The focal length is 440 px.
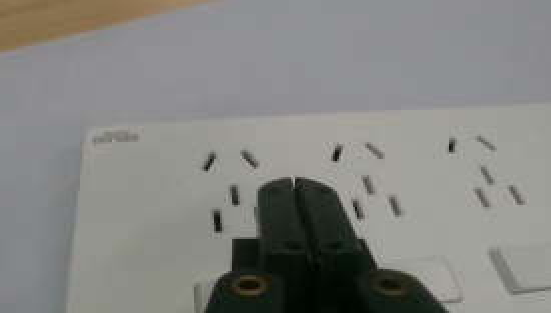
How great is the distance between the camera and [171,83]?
0.672ft

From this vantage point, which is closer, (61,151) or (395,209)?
(395,209)

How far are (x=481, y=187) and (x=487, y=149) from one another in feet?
0.07

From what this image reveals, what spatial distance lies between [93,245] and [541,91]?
0.23m

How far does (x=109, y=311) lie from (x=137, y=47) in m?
0.15

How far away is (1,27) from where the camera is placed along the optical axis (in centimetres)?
25.2

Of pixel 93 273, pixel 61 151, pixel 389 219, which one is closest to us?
pixel 93 273

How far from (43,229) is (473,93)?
20.5 centimetres

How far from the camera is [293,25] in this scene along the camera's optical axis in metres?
0.25

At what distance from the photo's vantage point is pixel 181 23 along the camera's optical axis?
0.24m

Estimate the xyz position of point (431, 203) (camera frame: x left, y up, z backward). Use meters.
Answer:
(-0.050, -0.015, -0.143)

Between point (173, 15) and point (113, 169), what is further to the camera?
point (173, 15)

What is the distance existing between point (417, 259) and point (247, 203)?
53mm

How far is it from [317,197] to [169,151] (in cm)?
6.4

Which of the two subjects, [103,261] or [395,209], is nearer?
[103,261]

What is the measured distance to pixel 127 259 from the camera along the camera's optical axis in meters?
0.12

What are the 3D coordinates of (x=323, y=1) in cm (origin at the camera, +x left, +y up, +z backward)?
(-2.8, 9.2, -26.8)

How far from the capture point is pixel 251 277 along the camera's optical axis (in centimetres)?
7.4

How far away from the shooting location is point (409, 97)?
218mm

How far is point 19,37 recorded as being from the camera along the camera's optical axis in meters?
0.25

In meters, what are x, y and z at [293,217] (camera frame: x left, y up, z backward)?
(-0.004, -0.013, -0.093)

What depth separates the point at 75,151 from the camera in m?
0.17

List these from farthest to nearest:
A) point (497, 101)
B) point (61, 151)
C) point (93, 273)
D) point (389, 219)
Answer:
1. point (497, 101)
2. point (61, 151)
3. point (389, 219)
4. point (93, 273)
